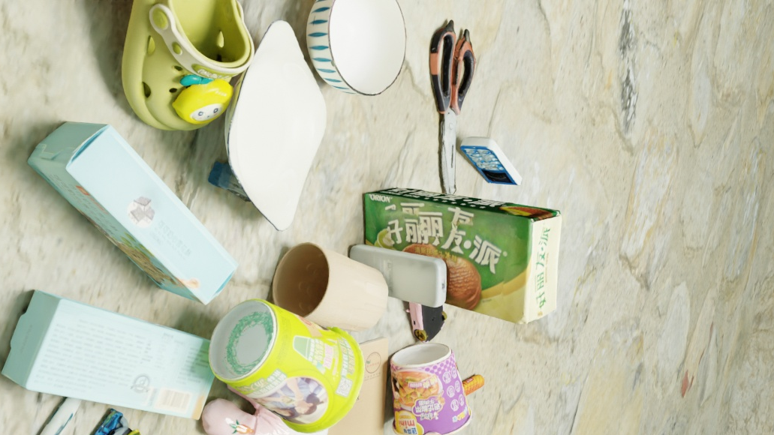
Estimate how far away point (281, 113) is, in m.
0.65
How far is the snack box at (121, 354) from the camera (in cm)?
60.5
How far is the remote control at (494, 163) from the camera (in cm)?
95.9
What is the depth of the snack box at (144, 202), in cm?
58.1
